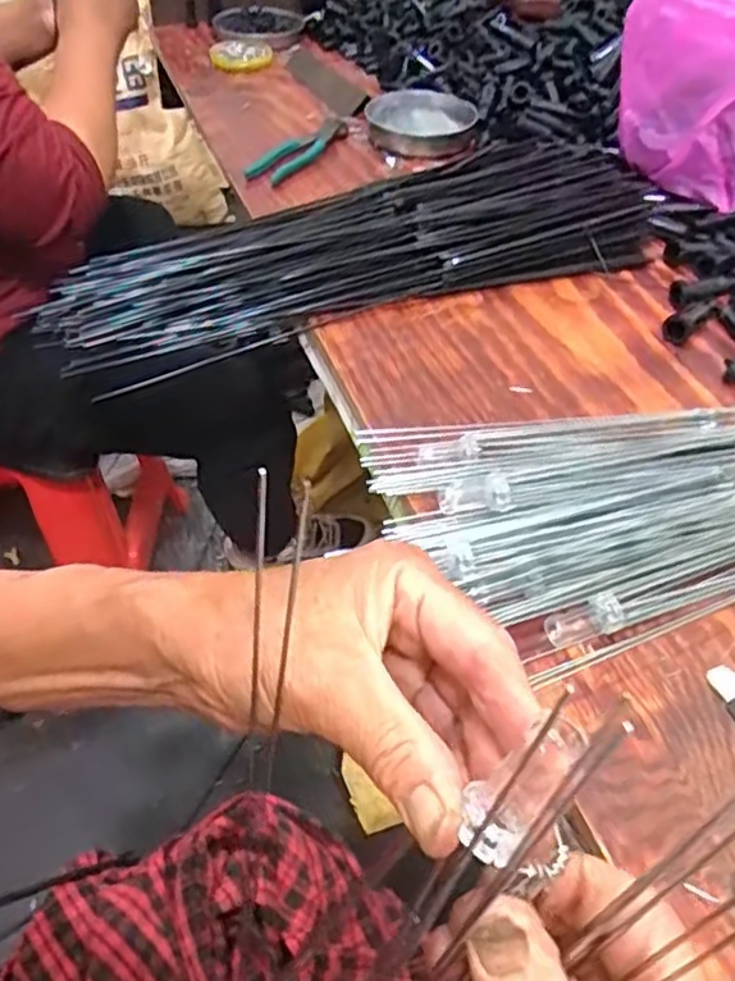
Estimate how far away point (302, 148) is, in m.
0.86
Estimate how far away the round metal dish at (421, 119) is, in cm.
90.2
